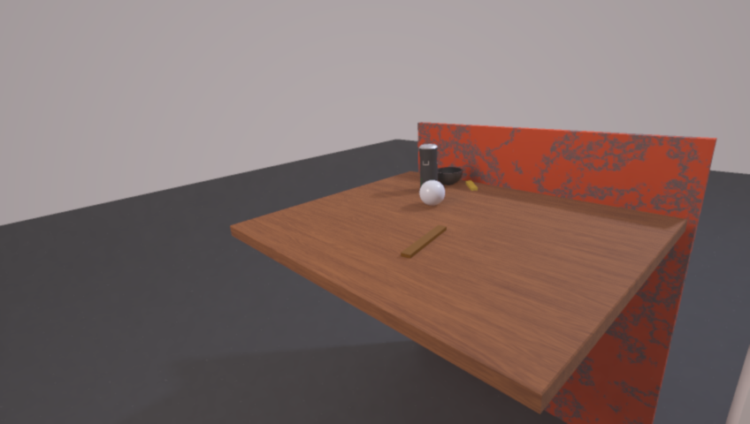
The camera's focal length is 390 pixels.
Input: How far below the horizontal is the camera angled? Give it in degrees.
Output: 19
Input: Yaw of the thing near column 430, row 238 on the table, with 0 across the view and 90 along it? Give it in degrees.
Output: 55
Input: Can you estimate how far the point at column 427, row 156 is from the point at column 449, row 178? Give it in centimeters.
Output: 10.9
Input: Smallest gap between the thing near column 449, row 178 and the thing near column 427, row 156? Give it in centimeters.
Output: 1.2
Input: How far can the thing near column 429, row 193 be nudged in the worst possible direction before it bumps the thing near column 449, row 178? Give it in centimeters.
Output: 13.4
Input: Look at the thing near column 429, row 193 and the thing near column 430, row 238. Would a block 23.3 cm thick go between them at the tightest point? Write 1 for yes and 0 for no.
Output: 0
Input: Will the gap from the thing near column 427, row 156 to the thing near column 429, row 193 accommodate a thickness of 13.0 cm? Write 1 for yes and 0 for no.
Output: 0
